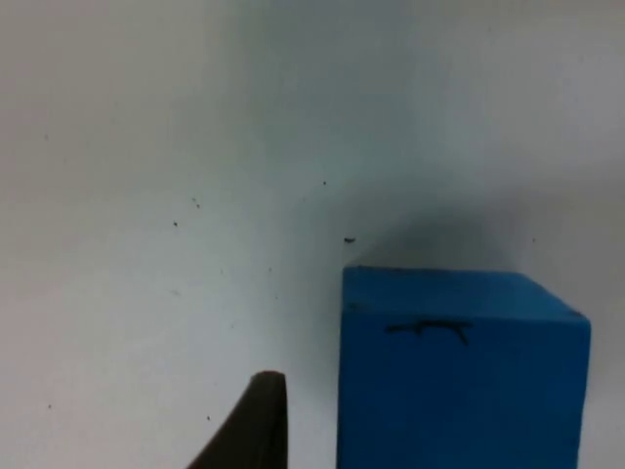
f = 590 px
Input: what depth is the blue cube at (464, 366) at
Output: 12.2 centimetres.
Input: How far does the camera sit from the spot at pixel (247, 308)?
Output: 17.3 centimetres.
Input: What's the range from the camera to the spot at pixel (310, 334)?
Output: 17.3 centimetres.
